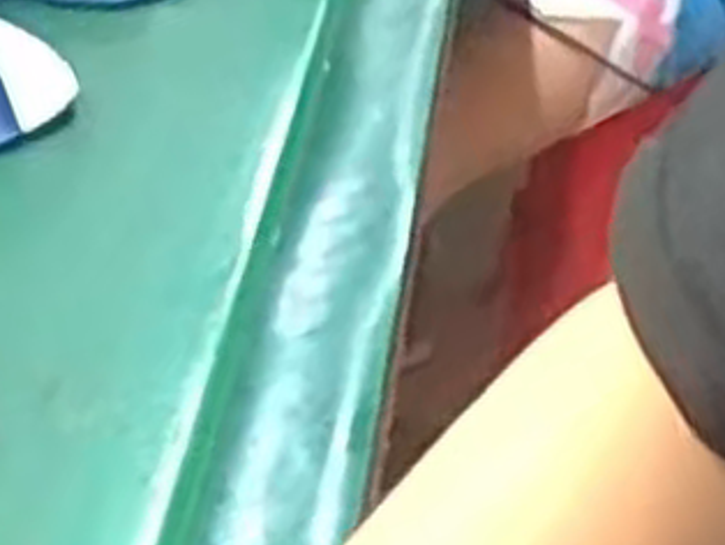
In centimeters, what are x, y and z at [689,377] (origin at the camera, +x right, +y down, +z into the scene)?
(7.4, 2.4, 37.7)

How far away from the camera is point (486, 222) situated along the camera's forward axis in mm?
1602

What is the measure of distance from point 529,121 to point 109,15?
0.539 m

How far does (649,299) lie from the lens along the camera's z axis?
15.21 inches

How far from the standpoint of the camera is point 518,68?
4.196 ft

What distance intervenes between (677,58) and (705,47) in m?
0.026

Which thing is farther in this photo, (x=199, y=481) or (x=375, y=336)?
(x=375, y=336)

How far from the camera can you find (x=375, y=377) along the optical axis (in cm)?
55.2

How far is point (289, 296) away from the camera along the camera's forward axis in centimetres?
60.4

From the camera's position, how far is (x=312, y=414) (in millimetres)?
538

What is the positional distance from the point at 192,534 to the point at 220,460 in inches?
1.32

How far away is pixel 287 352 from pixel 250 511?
8.2cm

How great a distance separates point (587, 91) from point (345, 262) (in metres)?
0.698

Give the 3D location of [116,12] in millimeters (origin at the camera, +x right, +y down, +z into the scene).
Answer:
(-117, -124, 804)

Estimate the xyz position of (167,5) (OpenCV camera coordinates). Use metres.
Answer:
(-0.095, -0.130, 0.819)

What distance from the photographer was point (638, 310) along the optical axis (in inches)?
15.35

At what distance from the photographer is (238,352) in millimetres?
577

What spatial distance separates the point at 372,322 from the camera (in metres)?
0.580

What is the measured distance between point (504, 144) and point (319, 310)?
70.5cm
